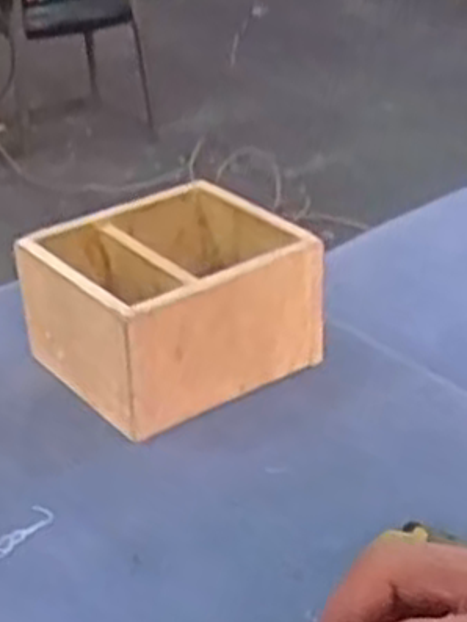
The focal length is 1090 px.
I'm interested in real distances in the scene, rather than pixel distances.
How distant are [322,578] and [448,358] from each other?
0.357 m

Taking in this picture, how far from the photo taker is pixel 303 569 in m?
0.811

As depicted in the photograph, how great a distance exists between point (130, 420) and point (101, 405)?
0.040 metres

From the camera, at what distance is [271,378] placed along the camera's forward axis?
105.4cm

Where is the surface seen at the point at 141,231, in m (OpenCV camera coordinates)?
(-0.089, -0.077, 1.071)

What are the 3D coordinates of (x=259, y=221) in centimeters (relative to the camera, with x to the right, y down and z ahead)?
(2.4, -8.3, 105.4)

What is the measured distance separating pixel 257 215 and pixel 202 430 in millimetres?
216

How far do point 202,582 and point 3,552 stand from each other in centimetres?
16.2

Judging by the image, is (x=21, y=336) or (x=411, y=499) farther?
(x=21, y=336)

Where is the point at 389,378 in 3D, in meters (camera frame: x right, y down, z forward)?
(0.149, 0.065, 1.054)

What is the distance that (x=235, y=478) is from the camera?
0.911 m

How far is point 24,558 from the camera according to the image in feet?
2.706

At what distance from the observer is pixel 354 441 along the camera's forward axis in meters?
0.955

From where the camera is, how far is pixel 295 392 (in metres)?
1.007

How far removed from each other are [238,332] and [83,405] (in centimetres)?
15.8

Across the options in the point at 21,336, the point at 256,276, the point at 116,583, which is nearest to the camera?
the point at 116,583

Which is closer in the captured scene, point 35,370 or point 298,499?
point 298,499

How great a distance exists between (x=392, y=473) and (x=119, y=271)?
1.025ft

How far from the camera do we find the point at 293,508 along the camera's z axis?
879mm

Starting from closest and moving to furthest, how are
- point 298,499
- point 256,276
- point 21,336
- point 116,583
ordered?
point 116,583 → point 298,499 → point 256,276 → point 21,336

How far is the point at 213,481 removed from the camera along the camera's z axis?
35.83 inches

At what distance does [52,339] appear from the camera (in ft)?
3.294

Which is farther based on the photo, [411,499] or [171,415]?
[171,415]
